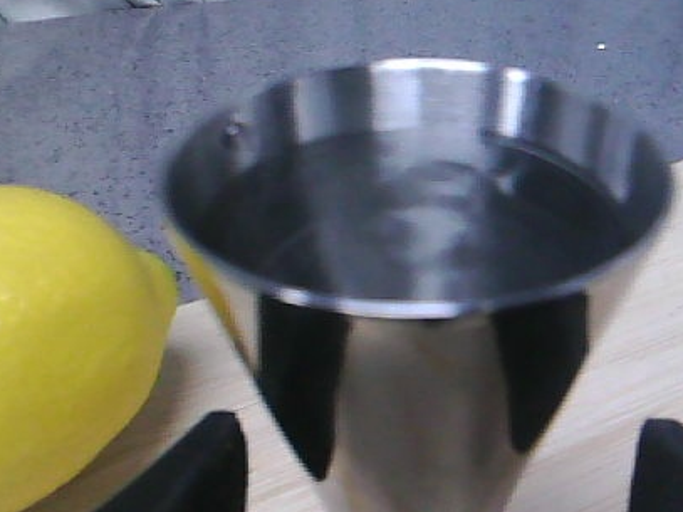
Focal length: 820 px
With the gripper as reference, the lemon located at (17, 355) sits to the left.
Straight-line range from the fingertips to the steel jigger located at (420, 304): 2.5 in.
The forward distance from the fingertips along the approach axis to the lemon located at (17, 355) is 1.5 in.
